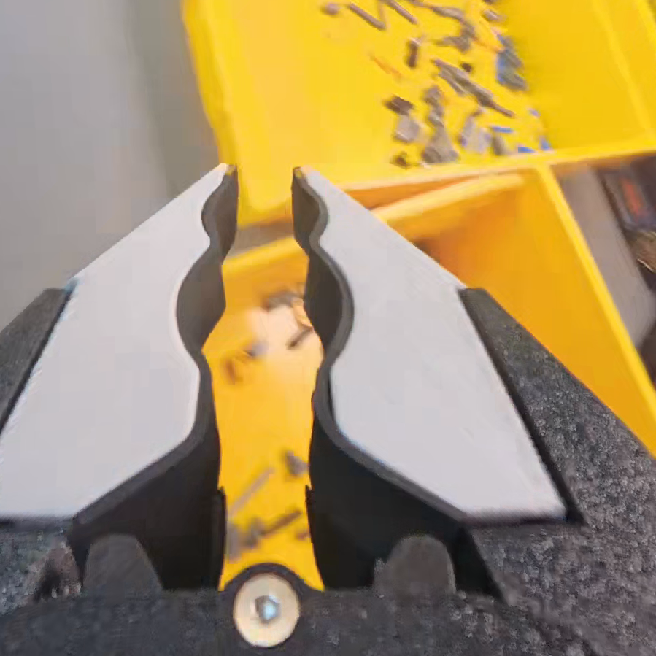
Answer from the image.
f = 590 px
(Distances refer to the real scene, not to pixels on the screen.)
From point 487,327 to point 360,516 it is 3.3 cm.
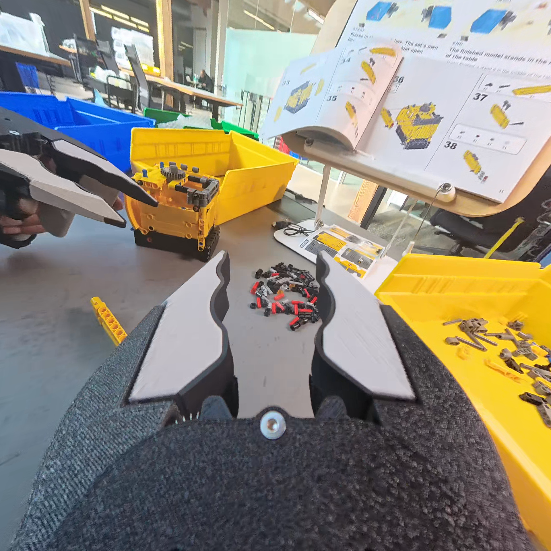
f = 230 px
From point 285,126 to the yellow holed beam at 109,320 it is 31.8 cm.
